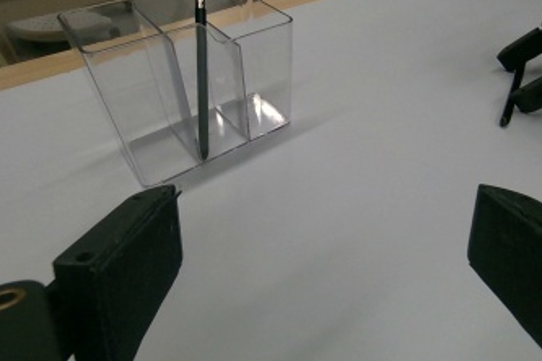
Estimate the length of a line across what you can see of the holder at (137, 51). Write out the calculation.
Real span ≈ 12.7 cm
Edges: (104, 101), (288, 16)
Apparent span = √((288 - 104)² + (101 - 16)²) = 203 px
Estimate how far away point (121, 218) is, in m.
0.08
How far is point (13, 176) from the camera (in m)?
0.25
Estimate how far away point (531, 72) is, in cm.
35.0
